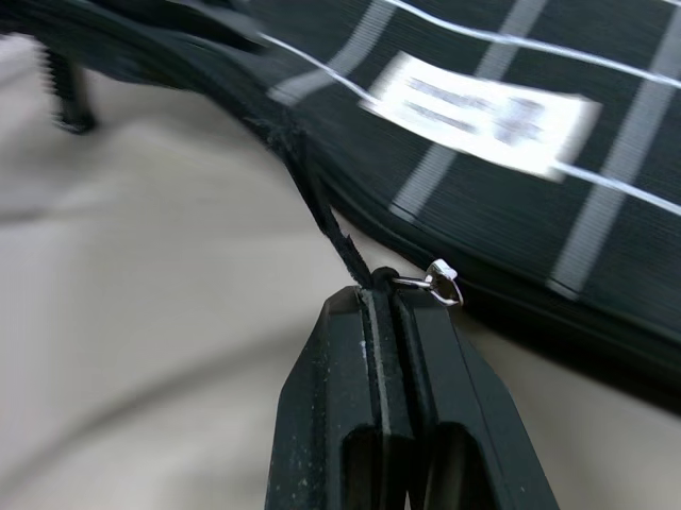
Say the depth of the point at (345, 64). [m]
~0.136 m
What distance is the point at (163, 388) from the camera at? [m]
~0.105 m
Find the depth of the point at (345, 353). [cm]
~6.7 cm
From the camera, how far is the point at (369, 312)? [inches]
~2.9 in
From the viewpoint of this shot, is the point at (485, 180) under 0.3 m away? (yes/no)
Yes
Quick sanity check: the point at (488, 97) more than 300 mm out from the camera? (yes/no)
No
